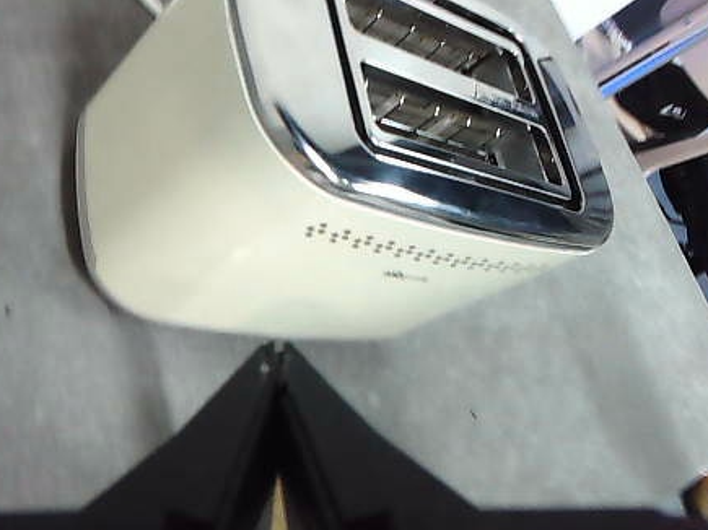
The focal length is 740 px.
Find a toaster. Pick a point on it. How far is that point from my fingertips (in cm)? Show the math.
Where the fingertips would meet: at (275, 367), depth ≈ 13.3 cm
Toaster: at (334, 152), depth ≈ 27.6 cm
Forward = object depth − fingertip depth = 27.6 − 13.3 = 14.3 cm
Right of the fingertips ≈ 2.2 cm
Down from the fingertips ≈ -5.2 cm
Distance = √(forward² + right² + down²) = √(14.3² + 2.2² + (-5.2)²) = 15.4 cm
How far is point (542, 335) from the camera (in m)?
0.652
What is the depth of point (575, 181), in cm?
39.5
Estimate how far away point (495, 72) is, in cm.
42.8
